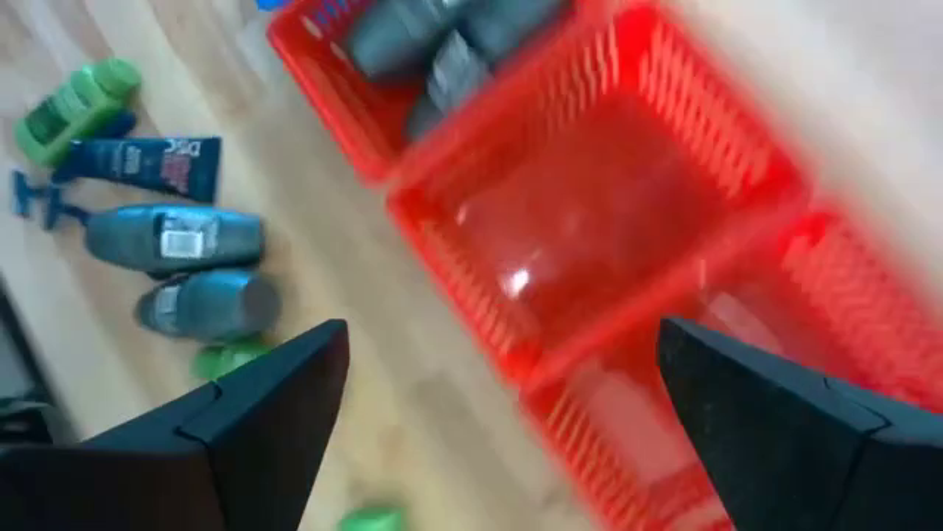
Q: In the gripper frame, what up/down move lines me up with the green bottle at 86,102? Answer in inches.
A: It's 1.8 in up in the gripper's frame.
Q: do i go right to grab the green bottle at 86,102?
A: no
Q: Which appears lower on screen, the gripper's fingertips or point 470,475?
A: Point 470,475 is lower in the camera image.
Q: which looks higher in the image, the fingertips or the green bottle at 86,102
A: In the image, the green bottle at 86,102 appears higher than the fingertips.
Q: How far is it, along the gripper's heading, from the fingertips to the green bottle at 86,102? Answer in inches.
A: It's 10.1 in.
